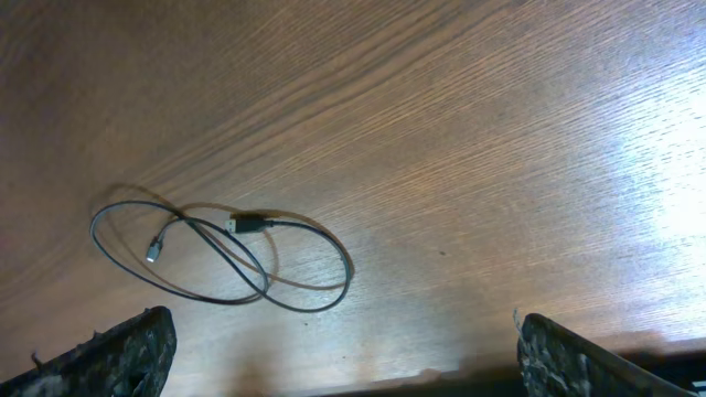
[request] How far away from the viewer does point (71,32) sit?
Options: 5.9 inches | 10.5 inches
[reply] 10.5 inches
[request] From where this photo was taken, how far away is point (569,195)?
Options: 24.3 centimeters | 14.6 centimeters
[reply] 24.3 centimeters
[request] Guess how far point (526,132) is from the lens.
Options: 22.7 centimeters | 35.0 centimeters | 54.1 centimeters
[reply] 22.7 centimeters
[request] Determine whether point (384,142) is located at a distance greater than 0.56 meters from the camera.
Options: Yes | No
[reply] No
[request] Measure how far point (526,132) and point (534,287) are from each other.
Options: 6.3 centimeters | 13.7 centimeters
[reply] 13.7 centimeters
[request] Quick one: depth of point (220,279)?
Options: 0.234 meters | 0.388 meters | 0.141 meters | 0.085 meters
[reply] 0.388 meters
